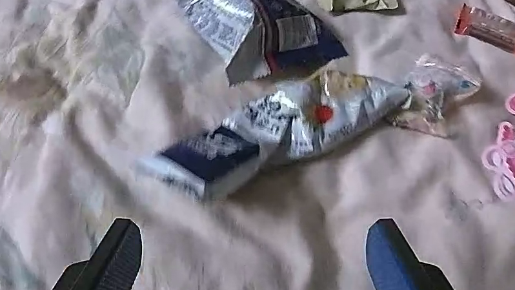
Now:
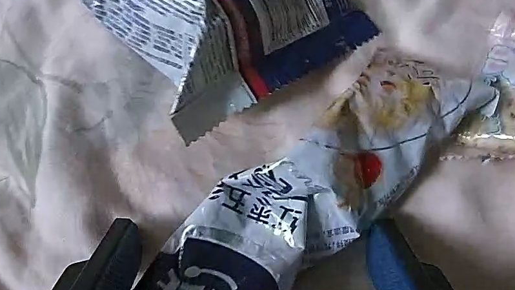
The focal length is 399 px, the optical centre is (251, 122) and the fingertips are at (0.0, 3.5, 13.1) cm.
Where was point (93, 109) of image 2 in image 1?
[174, 64]
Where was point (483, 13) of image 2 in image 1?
[415, 52]
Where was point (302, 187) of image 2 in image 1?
[287, 111]
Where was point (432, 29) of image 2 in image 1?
[379, 57]
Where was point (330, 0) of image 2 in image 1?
[320, 31]
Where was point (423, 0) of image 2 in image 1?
[378, 41]
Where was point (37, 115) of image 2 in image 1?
[136, 61]
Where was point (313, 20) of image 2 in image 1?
[309, 39]
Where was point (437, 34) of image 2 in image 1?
[382, 60]
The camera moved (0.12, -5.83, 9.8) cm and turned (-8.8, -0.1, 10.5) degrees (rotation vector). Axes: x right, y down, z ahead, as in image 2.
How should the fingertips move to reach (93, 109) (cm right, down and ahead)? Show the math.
In image 1: (174, 64)
Lens distortion: small
Without the rotation = (174, 64) rotated by (8.8, 0.1, -10.5) degrees = (157, 16)
Disparity in y = 16 - 109 = -93 px
Pixels from centre = 16 - 122 = -106 px
Depth = (focal length * move down - pixels from centre * move ahead) / disparity = (399 * (-5.83) - (-106) * 9.8) / (-93) = (-2326.17 - (-1038.8)) / (-93) = -1287.37 / (-93) = 13.8 cm
Right of the camera ≈ -5.8 cm
Down from the camera ≈ -0.5 cm
Offset = (right, down, depth) - fingertips = (-5.8, -0.5, 13.8) - (0.0, 3.5, 13.1) = (-5.8, -4.0, 0.7) cm
Is that point where the fingertips would close? no
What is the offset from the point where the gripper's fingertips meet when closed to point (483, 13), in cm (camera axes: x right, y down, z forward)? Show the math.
In image 1: (415, 52)
Lens distortion: too large to triangulate
Depth ≈ 14.0 cm
Right of the camera ≈ 9.6 cm
Down from the camera ≈ -4.5 cm
Offset = (right, down, depth) - fingertips = (9.6, -4.5, 14.0) - (0.0, 3.5, 13.1) = (9.6, -8.0, 0.9) cm
Is that point where the fingertips would close? no
